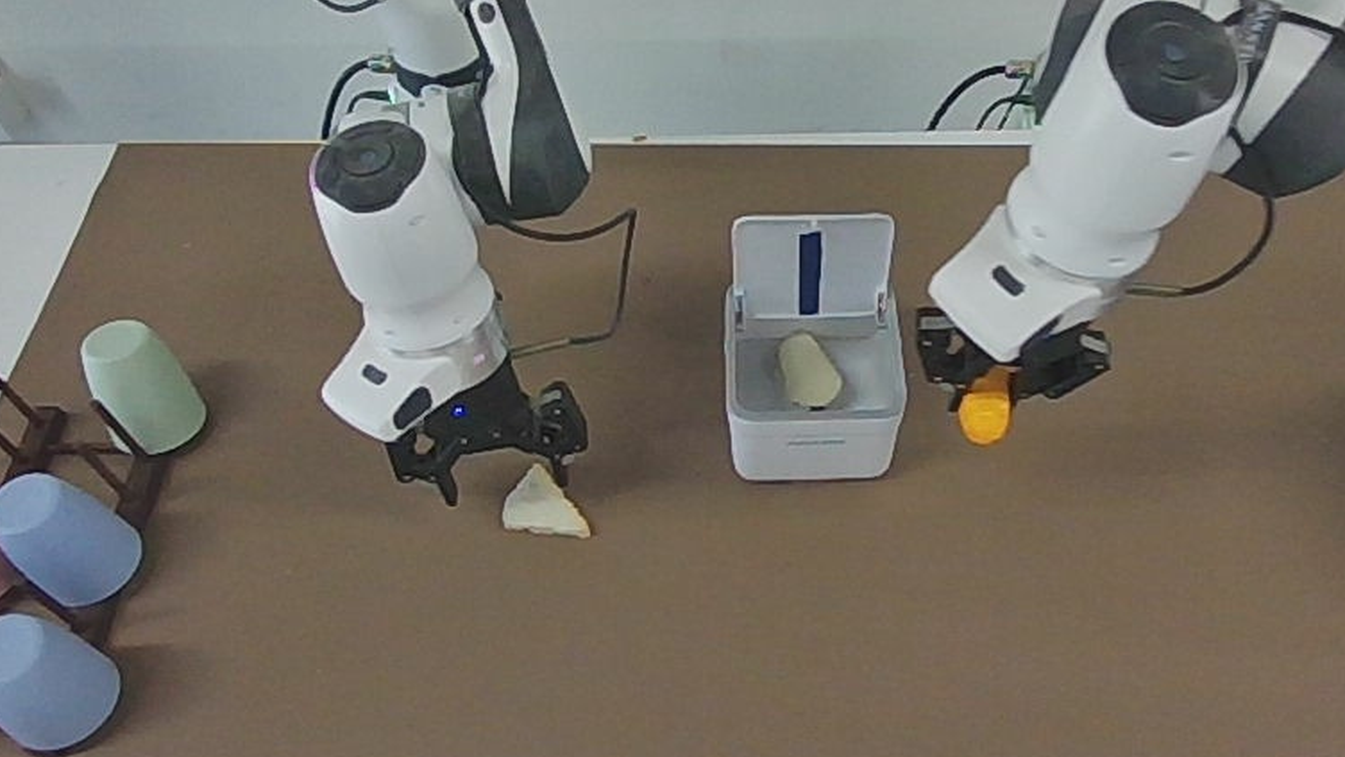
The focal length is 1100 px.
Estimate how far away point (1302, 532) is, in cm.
96.8
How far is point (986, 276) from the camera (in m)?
0.627
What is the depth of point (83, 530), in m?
0.851
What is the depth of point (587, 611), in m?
0.918
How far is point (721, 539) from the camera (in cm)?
95.7
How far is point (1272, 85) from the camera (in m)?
0.588
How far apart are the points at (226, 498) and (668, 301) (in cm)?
43.8
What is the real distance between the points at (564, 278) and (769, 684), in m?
0.473
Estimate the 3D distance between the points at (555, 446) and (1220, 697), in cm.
57.2
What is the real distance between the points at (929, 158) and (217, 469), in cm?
78.7
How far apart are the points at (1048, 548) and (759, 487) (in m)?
0.260
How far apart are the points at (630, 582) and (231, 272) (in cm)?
54.4
